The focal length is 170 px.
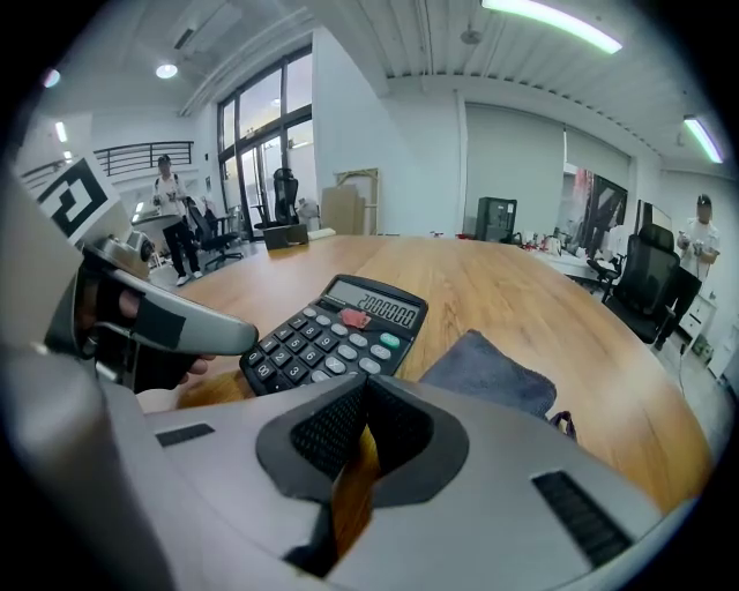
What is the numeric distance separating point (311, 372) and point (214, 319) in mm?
71

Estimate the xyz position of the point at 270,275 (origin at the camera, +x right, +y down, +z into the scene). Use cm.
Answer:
(-22.7, -3.8, 36.9)

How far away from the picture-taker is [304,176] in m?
2.83

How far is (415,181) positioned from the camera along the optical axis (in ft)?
7.28

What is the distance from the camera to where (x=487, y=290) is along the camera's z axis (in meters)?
0.26

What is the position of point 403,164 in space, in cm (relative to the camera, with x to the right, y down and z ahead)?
(49.0, -183.3, 215.5)

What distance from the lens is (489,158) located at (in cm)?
180.2

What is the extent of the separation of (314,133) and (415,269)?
3351 millimetres

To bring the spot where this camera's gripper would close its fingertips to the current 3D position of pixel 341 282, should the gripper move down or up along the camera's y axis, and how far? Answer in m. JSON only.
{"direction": "up", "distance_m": 0.064}

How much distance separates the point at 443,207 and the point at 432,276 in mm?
2449

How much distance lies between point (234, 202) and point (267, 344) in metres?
5.59

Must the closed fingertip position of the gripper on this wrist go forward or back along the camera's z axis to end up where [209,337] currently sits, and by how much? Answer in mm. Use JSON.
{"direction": "back", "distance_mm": 24}

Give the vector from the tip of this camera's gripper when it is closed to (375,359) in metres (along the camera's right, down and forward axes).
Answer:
(0.012, -0.003, 0.016)

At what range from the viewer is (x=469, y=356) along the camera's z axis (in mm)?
145

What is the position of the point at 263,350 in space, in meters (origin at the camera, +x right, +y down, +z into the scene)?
(-0.080, 0.044, 0.116)

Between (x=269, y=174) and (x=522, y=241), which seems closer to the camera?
(x=522, y=241)

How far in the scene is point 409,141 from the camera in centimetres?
198.4

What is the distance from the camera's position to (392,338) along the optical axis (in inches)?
5.35

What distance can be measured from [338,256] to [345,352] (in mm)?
381

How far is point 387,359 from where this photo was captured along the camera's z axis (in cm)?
12.2

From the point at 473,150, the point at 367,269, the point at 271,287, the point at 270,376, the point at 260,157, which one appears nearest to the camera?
the point at 270,376

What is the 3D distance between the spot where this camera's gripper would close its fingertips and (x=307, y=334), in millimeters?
56

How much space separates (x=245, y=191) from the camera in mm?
3446

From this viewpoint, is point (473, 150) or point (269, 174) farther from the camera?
point (269, 174)

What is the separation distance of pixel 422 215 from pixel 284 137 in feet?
10.39

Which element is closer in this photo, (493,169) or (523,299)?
(523,299)

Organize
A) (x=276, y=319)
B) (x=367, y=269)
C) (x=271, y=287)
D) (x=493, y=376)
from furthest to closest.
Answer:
(x=367, y=269)
(x=271, y=287)
(x=276, y=319)
(x=493, y=376)
